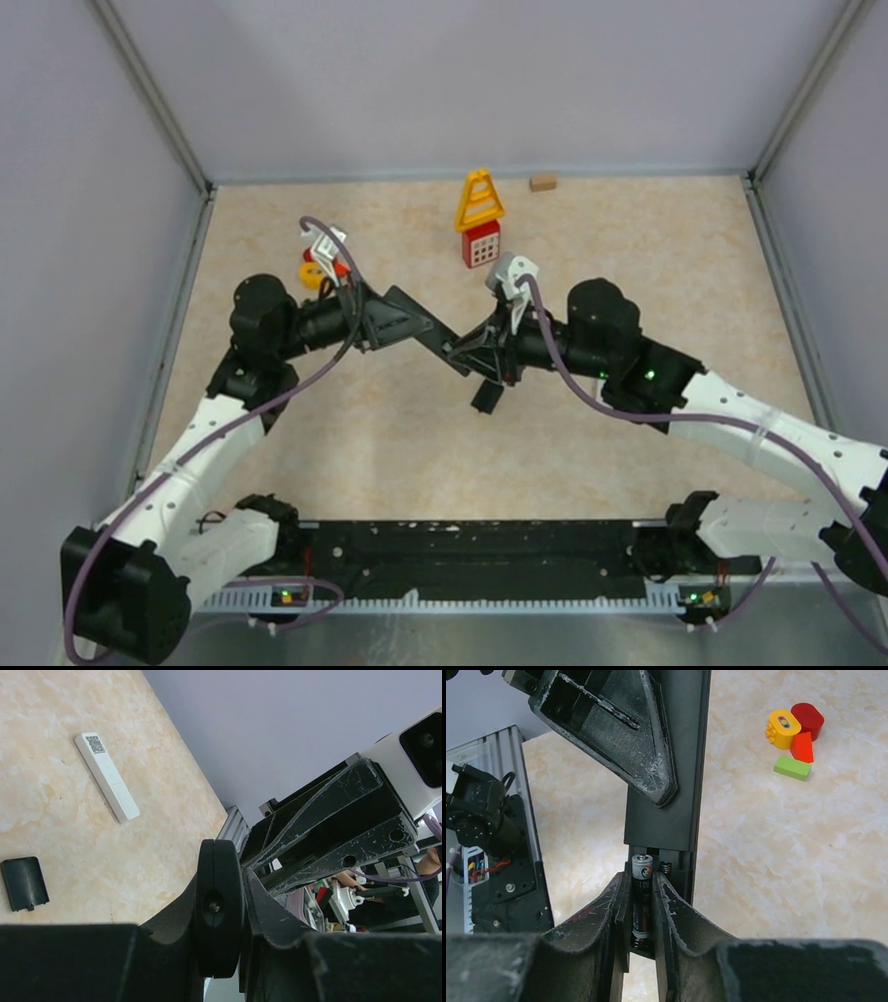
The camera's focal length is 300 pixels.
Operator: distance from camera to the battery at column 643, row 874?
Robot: around 13.3 centimeters
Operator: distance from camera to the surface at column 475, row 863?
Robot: around 47.2 centimeters
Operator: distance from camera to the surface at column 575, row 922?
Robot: around 8.3 centimeters
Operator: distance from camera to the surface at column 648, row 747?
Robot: around 13.5 centimeters
